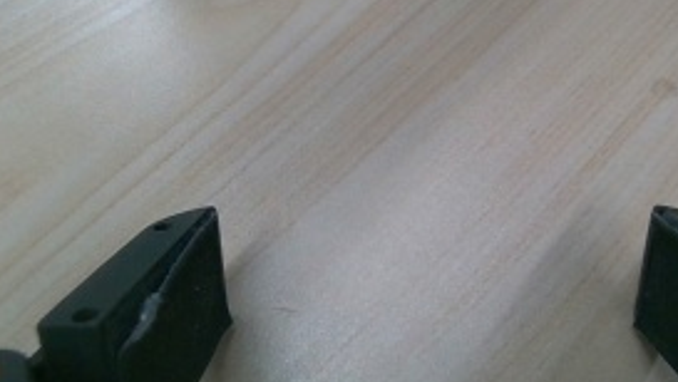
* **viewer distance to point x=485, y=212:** 11 cm
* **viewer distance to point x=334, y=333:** 10 cm
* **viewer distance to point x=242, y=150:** 12 cm
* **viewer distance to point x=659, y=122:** 12 cm
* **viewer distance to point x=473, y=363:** 10 cm
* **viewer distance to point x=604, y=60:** 13 cm
